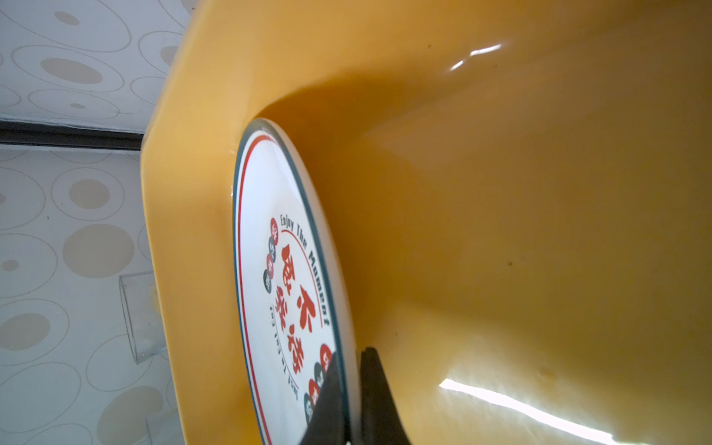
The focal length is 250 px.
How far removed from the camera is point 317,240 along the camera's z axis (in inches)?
2.85

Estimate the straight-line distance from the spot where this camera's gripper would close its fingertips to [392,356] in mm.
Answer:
43

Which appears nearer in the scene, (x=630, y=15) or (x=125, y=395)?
(x=630, y=15)

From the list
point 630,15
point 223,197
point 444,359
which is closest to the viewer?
point 630,15

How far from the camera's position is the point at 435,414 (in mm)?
116

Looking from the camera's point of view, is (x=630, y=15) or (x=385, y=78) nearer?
(x=630, y=15)

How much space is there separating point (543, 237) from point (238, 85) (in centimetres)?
12.6

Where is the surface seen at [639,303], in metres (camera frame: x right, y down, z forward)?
(0.077, 0.021, 0.068)

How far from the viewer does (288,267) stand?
0.514 ft

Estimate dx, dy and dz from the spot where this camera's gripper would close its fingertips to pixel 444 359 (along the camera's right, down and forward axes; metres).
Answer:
(0.039, 0.007, 0.015)

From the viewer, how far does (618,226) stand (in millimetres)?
69

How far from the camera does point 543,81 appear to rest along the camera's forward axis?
0.245 ft

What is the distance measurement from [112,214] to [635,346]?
2.500ft

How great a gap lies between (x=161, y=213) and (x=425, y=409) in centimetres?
22.0

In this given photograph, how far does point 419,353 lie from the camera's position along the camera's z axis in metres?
0.117

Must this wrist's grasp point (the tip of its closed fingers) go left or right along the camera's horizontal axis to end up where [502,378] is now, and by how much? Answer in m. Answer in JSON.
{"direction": "right", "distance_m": 0.056}

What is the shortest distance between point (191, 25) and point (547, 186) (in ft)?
0.400

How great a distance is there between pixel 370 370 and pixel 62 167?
728 mm

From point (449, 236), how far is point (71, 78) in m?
0.555

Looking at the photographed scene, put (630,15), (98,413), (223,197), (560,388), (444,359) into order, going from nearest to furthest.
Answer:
(630,15) → (560,388) → (444,359) → (223,197) → (98,413)

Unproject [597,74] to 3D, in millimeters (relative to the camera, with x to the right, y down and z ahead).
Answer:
(65, -37, 67)

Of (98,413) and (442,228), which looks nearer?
(442,228)

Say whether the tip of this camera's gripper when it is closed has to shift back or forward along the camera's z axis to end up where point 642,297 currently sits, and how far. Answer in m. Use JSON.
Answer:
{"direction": "back", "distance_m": 0.027}

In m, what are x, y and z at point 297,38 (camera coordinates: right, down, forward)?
(-0.019, -0.055, 0.081)

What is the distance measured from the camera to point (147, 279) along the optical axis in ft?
1.857

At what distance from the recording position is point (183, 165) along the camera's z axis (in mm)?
176

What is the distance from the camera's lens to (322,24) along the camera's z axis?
0.247 ft
